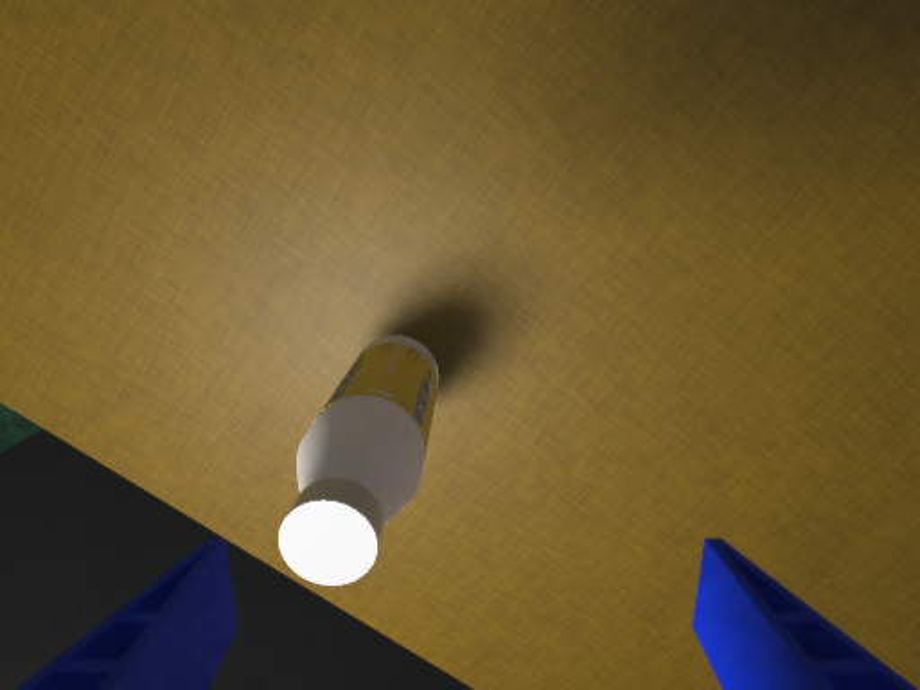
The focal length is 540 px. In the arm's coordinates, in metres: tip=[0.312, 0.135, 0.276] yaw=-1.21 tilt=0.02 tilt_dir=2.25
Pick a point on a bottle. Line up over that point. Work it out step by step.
Bottle: at (360, 460)
Going straight down, the gripper lands at: (472, 303)
Offset right in the picture: about -0.037 m
Offset up in the picture: about -0.027 m
Picture right, in the arm's axes = (cos(yaw), sin(yaw)) = (cos(-1.21), sin(-1.21)) = (0.353, -0.936)
Picture up, in the arm's axes = (-sin(yaw), cos(yaw)) = (0.936, 0.353)
Move = offset right * picture right + offset up * picture up = -0.037 * (0.353, -0.936) + (-0.027) * (0.936, 0.353) = (-0.038, 0.025) m
Goal = tip + move = (0.312, 0.135) + (-0.038, 0.025) = (0.274, 0.160) m
Length of the move = sqrt((-0.038)^2 + 0.025^2) = 0.045 m
Lined up to begin with (within 0.02 m)? 0.045 >= 0.02, so no
